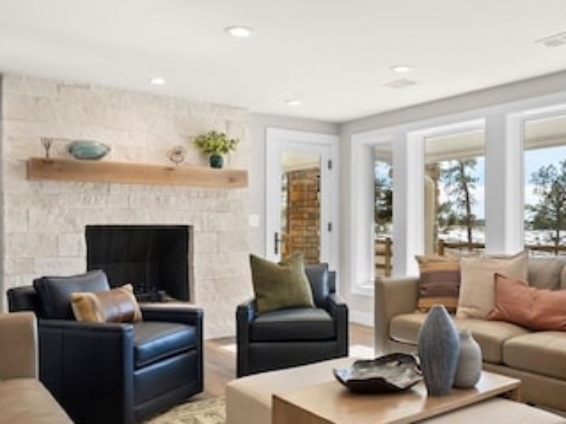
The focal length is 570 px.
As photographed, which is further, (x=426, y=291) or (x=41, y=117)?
(x=41, y=117)

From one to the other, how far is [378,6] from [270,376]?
1.98 m

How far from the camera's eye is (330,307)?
13.0 feet

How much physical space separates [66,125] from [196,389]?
2.57 m

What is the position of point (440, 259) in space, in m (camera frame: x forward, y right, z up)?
(4.04, 1.16, -0.35)

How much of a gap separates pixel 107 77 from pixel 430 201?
3.13 meters

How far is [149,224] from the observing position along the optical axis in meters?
5.34

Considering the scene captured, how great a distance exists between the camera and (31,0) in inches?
127

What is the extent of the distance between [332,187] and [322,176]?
0.17m

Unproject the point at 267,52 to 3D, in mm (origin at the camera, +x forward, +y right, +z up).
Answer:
(3963, -86, 1074)

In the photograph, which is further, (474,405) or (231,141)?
(231,141)

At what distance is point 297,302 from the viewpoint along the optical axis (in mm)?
4057

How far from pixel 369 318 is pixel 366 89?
252 cm

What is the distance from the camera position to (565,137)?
440 centimetres

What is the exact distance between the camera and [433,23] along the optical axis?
3.25m

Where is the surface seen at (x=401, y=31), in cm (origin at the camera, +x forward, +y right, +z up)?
(340, 72, 109)

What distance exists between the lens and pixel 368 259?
20.8ft

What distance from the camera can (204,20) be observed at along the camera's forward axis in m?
3.41

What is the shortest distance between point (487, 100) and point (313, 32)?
202 cm

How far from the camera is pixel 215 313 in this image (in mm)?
5612

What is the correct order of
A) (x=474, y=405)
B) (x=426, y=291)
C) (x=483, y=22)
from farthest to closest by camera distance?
(x=426, y=291)
(x=483, y=22)
(x=474, y=405)

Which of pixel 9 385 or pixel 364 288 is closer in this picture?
pixel 9 385

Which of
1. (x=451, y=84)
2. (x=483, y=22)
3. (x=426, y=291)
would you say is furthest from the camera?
(x=451, y=84)
